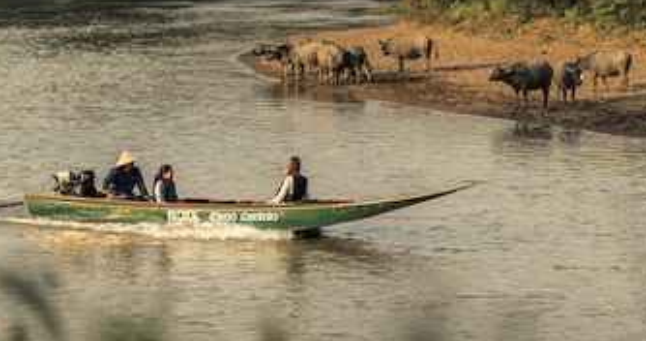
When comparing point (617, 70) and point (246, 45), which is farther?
point (246, 45)

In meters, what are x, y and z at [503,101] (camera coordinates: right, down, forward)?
(4.71, -1.79, 43.33)

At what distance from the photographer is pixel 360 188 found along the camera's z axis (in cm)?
3143

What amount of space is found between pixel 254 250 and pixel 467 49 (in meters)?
31.3

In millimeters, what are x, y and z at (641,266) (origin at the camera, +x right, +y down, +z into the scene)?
(4621, 1393, 24101)

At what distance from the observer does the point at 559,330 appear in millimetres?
20438

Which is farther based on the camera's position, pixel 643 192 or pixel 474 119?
pixel 474 119

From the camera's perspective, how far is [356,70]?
50571mm

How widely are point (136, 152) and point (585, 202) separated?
10822mm

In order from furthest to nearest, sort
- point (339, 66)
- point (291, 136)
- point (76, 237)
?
point (339, 66) → point (291, 136) → point (76, 237)

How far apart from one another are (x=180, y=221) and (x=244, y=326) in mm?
5345

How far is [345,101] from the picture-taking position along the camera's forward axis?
45.3 m

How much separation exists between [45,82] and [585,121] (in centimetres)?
1785

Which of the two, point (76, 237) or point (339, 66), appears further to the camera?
point (339, 66)

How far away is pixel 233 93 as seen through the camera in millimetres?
46628

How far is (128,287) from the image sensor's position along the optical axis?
75.5 ft

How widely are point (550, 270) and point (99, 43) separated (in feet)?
140

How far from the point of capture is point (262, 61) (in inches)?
2184

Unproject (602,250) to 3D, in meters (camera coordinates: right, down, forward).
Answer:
(4.24, 1.22, 25.20)

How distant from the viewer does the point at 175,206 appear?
25.3 meters

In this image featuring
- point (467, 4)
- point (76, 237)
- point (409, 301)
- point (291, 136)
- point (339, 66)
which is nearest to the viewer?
point (409, 301)

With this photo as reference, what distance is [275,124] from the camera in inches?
1579

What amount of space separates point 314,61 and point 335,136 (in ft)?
38.8
